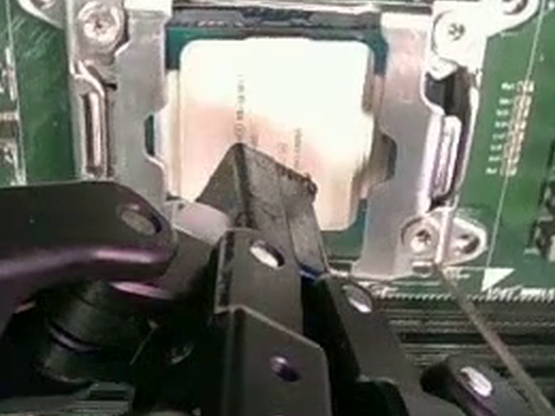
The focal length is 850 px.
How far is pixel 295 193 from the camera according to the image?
0.541 feet

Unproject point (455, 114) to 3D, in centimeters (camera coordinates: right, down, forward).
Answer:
(3.7, -2.0, 18.5)

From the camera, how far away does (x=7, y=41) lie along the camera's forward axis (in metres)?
0.174

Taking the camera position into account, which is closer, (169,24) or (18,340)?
(18,340)

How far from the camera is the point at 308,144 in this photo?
18.0 cm

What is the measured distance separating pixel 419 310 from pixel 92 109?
0.093 m

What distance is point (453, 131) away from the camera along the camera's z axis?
17.4 cm

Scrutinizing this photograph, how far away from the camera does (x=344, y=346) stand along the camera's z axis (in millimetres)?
116

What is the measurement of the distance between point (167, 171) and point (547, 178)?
0.086m

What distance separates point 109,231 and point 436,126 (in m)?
0.083

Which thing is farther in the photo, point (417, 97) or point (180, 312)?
point (417, 97)

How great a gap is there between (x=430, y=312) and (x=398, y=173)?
0.050 m

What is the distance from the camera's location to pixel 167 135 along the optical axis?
0.586 feet

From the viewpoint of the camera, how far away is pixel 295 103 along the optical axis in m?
0.175

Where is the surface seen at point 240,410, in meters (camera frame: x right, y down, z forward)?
(-0.004, 0.020, 0.084)

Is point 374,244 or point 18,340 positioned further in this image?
point 374,244

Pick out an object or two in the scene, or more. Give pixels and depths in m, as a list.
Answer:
- metal-framed socket [105, 86]: 0.177 m
- cpu [255, 86]: 0.173 m

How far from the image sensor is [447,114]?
187 millimetres
